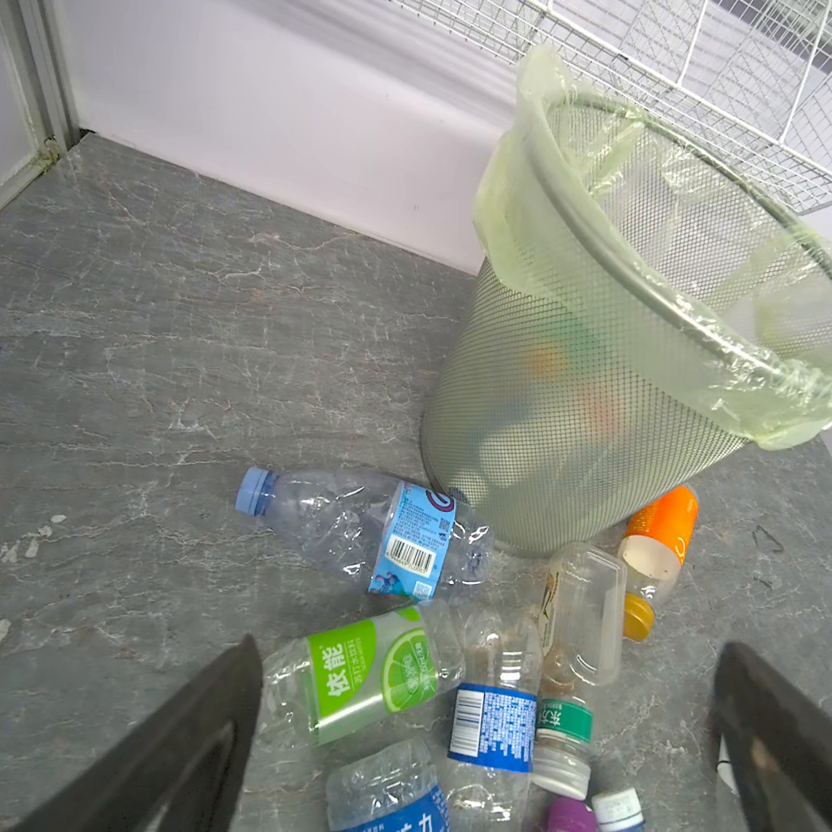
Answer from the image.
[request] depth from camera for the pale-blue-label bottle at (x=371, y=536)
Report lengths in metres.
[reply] 0.347 m
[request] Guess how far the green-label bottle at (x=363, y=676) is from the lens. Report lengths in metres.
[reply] 0.287 m
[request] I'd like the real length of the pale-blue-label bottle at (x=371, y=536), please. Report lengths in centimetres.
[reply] 19.2 cm
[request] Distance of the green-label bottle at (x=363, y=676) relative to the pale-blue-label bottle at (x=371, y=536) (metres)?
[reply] 0.089 m
